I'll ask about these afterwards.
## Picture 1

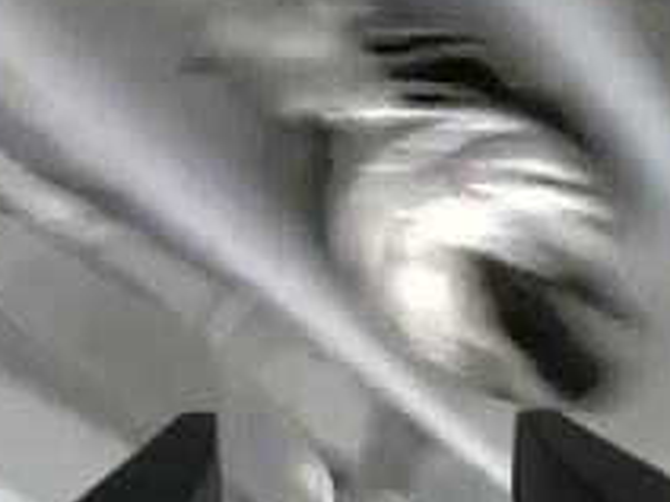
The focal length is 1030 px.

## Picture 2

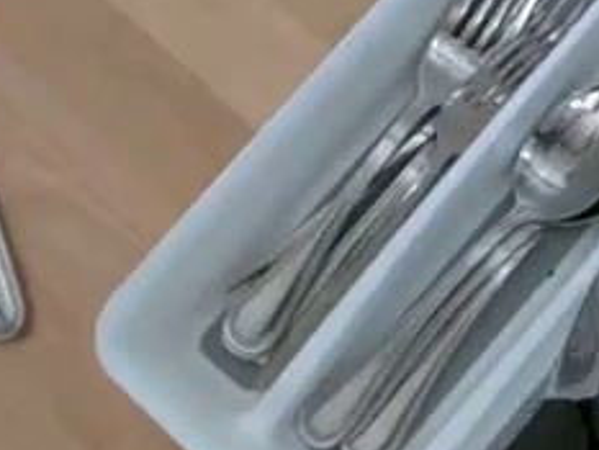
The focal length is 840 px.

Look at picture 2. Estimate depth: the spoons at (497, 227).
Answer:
about 314 mm
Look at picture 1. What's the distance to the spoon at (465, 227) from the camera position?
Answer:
about 168 mm
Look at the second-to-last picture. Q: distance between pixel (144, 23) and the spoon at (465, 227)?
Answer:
about 60 mm
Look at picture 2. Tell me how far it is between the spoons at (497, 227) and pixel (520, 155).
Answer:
about 29 mm
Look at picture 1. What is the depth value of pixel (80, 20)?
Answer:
about 148 mm
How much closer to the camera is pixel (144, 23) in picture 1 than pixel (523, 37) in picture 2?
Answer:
161 mm
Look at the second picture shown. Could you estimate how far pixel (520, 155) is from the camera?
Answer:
about 308 mm
